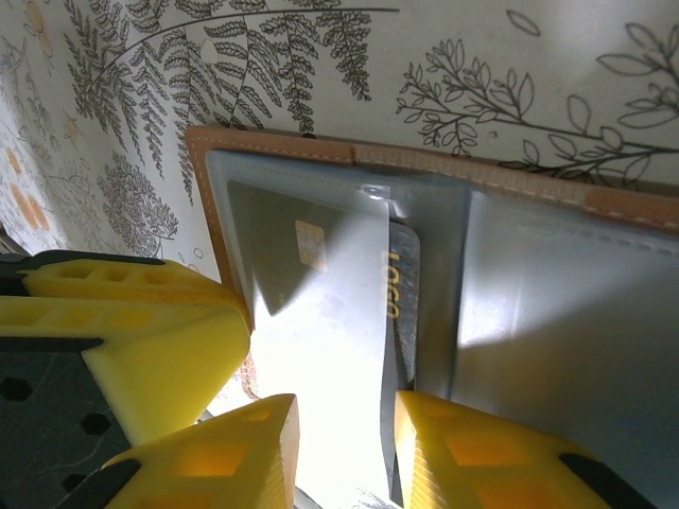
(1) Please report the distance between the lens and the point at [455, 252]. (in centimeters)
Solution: 7.3
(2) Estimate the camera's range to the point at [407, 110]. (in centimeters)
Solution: 7.6
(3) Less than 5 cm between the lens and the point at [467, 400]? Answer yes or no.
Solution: no
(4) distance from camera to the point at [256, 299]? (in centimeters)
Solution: 12.5
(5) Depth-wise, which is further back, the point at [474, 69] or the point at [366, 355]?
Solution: point at [366, 355]
